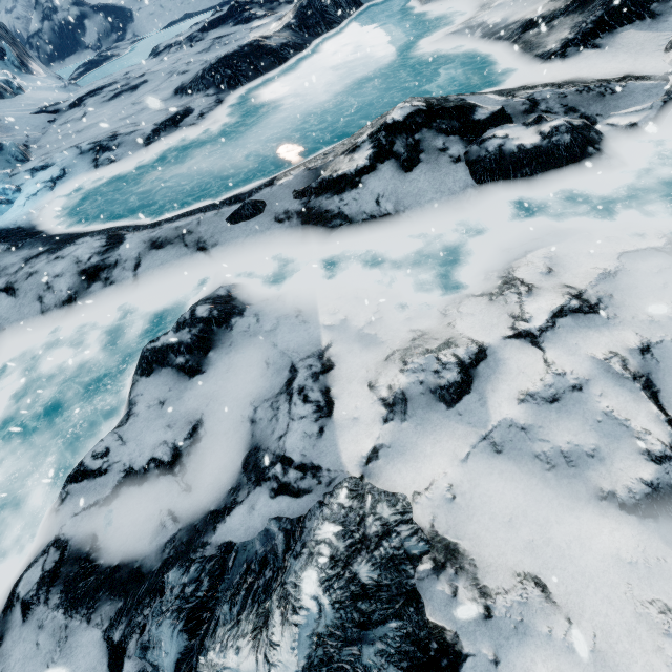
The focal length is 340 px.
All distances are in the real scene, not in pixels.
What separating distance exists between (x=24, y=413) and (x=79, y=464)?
2.47 metres

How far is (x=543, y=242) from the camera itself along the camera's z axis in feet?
15.3

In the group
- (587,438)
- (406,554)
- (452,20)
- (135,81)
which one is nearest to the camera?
(406,554)

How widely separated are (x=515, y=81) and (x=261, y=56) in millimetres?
11794

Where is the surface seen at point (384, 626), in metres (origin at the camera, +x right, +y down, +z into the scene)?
(0.31, 1.83, 2.11)

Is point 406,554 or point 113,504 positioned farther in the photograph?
point 113,504

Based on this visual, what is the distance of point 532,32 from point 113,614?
1398 cm

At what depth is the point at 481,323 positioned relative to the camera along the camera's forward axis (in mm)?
3906

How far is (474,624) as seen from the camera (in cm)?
236

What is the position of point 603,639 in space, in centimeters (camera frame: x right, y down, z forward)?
(179, 204, 225)

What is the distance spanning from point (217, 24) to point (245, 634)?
1218 inches

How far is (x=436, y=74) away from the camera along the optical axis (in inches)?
391

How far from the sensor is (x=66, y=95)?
22.4m

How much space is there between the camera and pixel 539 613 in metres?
2.37

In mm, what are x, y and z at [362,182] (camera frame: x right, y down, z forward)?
(484, -2779, 6070)

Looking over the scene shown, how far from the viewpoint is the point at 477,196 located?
5.63 meters

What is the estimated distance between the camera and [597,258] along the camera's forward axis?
4207mm

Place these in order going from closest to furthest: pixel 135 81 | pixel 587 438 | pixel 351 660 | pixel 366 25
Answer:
pixel 351 660 → pixel 587 438 → pixel 366 25 → pixel 135 81

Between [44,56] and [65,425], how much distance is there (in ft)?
213

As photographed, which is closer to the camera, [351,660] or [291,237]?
[351,660]

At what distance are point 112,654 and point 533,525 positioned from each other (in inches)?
138

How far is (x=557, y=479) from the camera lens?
9.52ft

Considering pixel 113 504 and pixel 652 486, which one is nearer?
pixel 652 486
